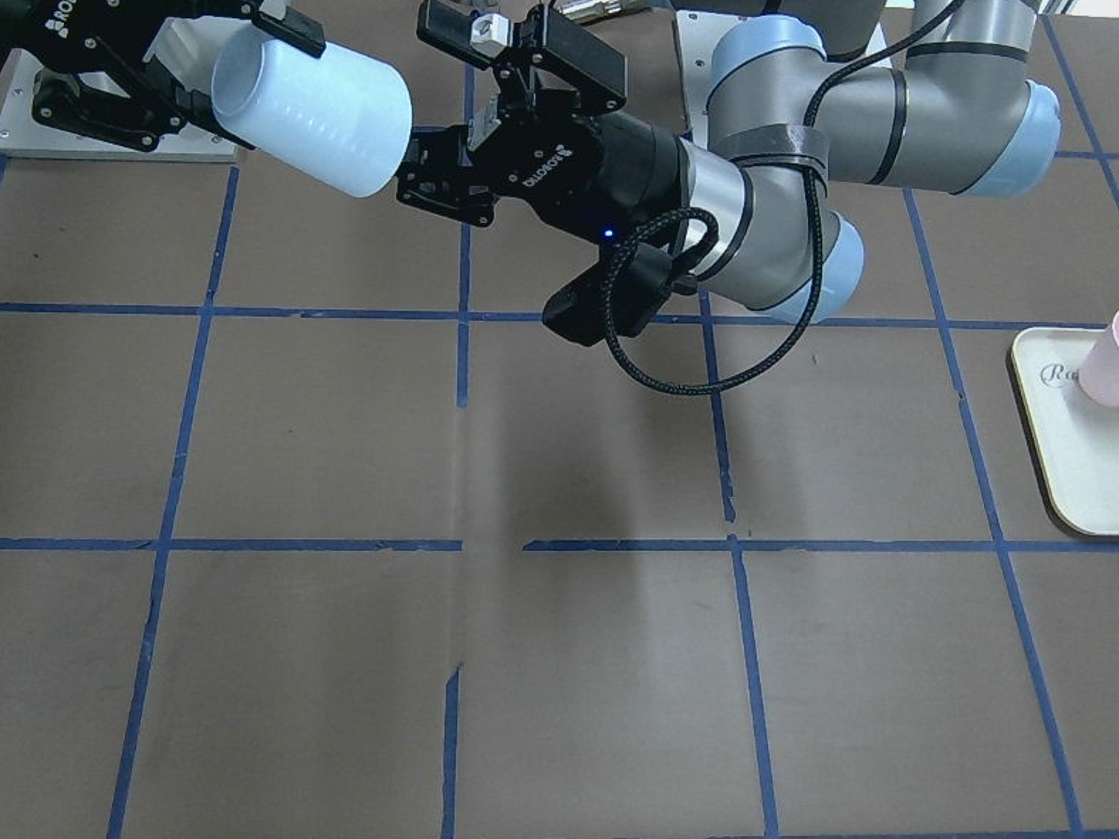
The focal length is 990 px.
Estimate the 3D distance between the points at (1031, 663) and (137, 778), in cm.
72.1
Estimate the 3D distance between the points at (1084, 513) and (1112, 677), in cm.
14.7
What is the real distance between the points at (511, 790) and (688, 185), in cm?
47.8
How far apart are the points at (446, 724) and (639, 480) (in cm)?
27.1
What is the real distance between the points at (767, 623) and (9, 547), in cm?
64.3
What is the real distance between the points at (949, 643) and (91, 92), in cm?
75.1
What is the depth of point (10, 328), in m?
0.942
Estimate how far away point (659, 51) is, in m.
1.162
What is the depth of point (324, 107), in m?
0.499
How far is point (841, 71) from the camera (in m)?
0.626
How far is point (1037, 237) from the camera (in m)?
1.049
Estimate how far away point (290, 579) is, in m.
0.830
